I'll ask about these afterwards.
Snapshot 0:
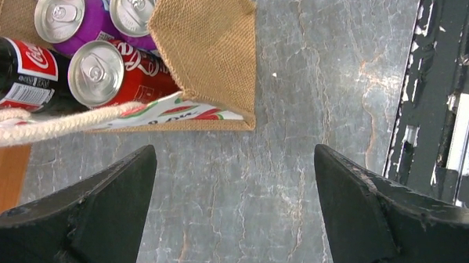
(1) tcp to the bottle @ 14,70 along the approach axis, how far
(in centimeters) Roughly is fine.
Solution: 9 cm.
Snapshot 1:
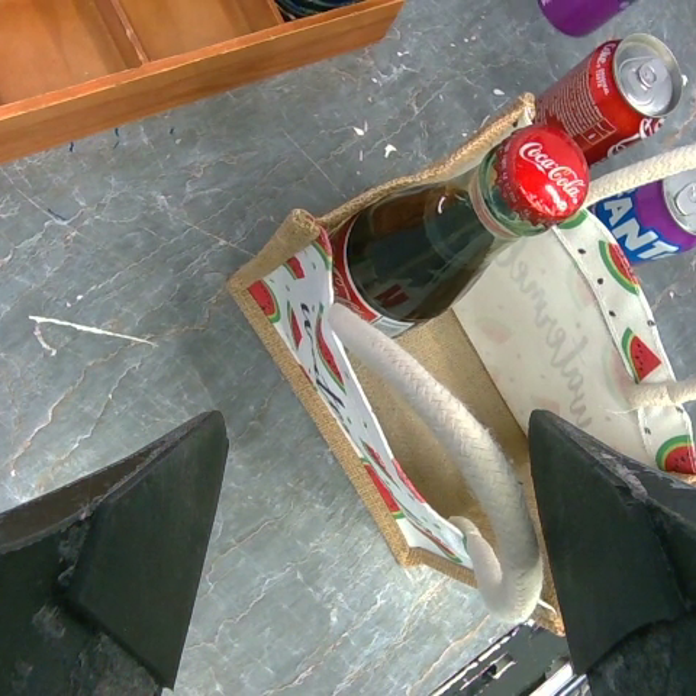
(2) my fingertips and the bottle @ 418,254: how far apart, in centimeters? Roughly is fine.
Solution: 8 cm.
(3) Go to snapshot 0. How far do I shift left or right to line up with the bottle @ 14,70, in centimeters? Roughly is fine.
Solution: 16 cm left.
